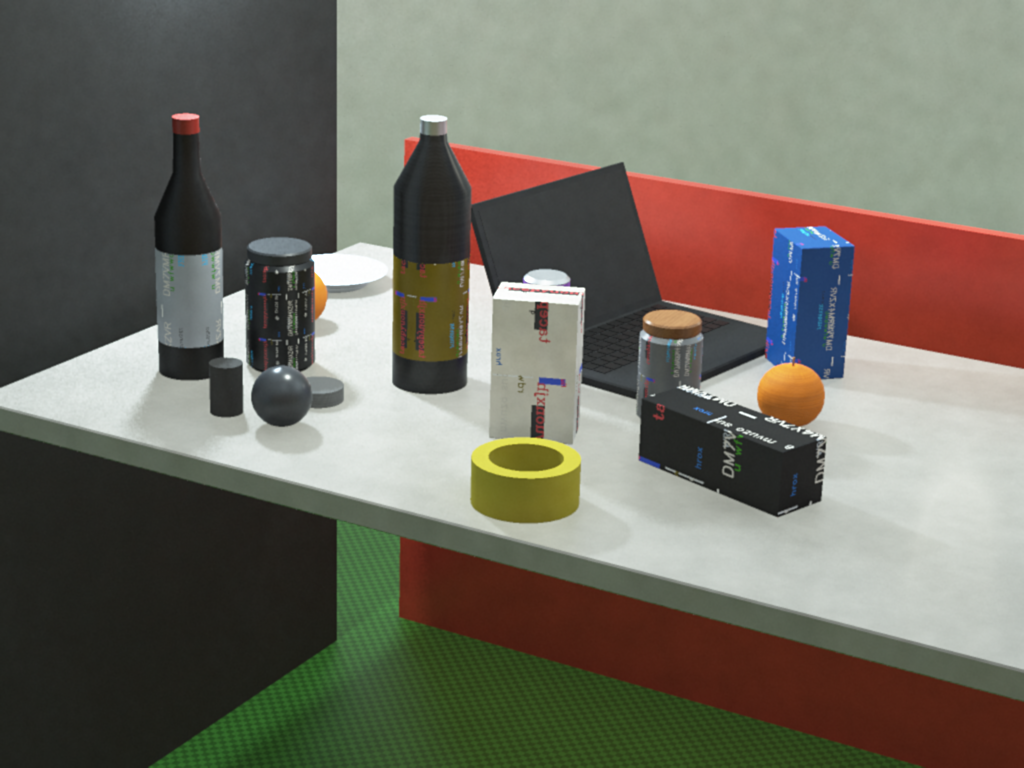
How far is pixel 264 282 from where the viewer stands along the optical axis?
7.903 feet

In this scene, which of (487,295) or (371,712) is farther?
(371,712)

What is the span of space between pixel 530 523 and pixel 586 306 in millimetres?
604

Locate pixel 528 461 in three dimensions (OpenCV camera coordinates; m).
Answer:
(0.017, 0.079, 2.139)

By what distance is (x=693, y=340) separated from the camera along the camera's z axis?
229.2cm

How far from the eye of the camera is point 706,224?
2.853 metres

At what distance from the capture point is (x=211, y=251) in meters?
2.384

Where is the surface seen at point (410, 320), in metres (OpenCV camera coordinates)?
(-0.115, -0.072, 2.377)

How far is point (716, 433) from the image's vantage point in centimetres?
213.1

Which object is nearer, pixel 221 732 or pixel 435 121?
pixel 435 121

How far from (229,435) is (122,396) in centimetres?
17.5

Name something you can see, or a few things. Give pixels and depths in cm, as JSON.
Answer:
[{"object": "jar", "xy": [280, 304], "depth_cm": 241.6}, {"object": "plate", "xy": [347, 271], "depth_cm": 283.1}]

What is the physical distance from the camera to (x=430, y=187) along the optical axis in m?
2.325

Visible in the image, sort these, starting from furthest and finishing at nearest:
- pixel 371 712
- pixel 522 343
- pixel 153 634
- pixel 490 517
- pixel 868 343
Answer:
pixel 371 712 → pixel 153 634 → pixel 868 343 → pixel 522 343 → pixel 490 517

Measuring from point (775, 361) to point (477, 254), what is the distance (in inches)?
26.10

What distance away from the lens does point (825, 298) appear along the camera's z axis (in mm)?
2452

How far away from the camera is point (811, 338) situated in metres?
2.465

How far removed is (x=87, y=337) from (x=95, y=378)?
167 millimetres
